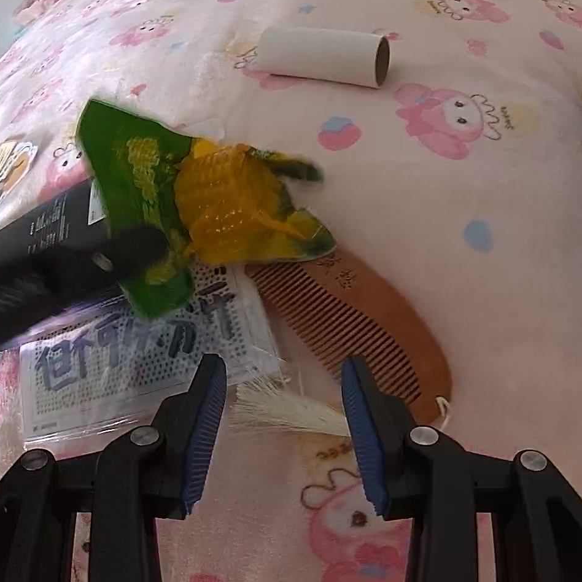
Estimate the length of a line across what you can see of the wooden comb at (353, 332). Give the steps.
Physical size ≈ 5.0 cm
Edges: (322, 365), (395, 288)
Size in pixels = √((395 - 322)² + (365 - 288)²) = 106 px
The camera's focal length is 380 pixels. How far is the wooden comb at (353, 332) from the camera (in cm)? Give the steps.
Depth = focal length × physical size / size in pixels = 380 × 5.0 / 106 = 17.9 cm
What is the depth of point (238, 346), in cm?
18.1
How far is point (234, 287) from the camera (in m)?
0.196
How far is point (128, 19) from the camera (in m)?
0.425
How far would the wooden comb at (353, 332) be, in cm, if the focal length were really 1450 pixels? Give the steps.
Depth = focal length × physical size / size in pixels = 1450 × 5.0 / 106 = 68.4 cm
